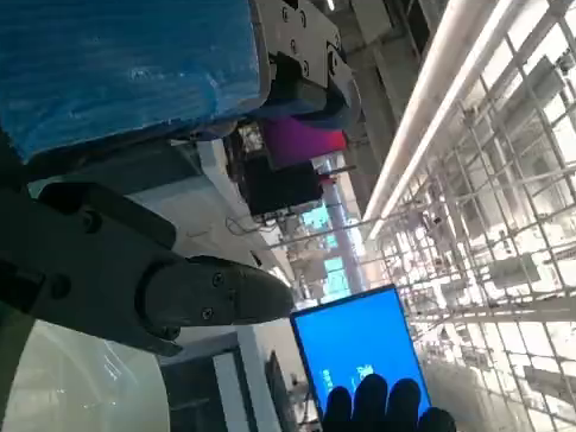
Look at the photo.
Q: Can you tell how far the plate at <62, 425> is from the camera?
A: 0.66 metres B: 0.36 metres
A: B
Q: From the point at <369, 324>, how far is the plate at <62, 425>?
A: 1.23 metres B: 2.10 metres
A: A
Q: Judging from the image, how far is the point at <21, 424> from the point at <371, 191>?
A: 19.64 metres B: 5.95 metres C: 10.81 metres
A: B
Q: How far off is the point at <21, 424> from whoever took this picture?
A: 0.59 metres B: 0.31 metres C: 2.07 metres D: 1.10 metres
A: B
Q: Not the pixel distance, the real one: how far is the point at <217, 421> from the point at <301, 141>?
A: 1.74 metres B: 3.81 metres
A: A
